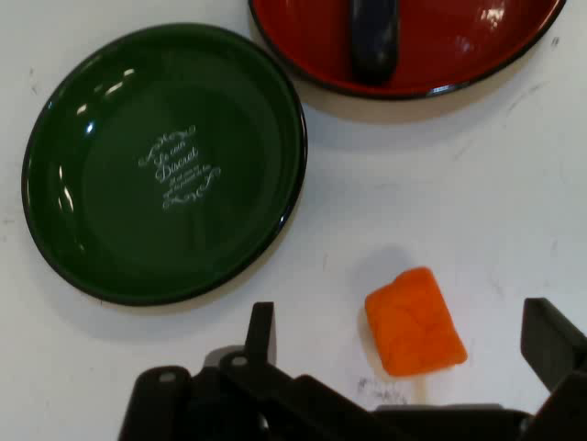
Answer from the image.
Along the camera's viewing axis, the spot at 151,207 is 0.44 m out.
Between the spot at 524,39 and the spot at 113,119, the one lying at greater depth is the spot at 113,119.
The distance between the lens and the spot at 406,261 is 0.39 m.
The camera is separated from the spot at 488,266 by 0.38 m.
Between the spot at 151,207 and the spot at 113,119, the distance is 0.09 m.
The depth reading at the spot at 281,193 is 0.40 m.
